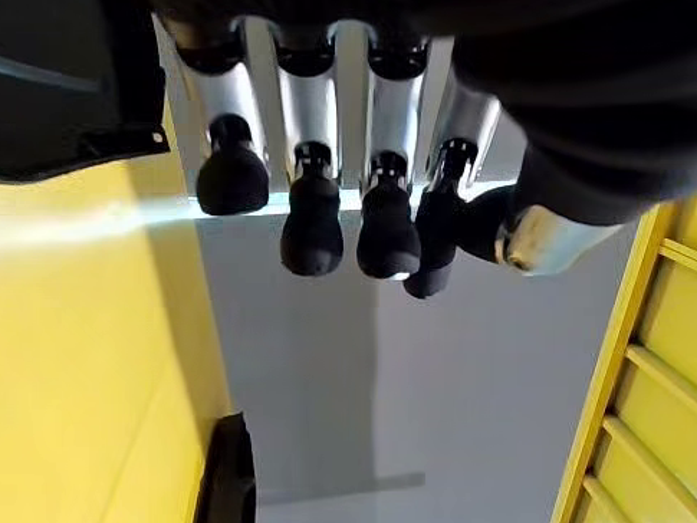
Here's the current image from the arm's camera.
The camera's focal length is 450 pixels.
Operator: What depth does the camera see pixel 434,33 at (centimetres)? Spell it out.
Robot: Six centimetres
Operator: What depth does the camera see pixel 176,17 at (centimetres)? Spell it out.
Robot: Eight centimetres
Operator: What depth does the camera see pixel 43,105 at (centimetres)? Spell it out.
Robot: Sixteen centimetres
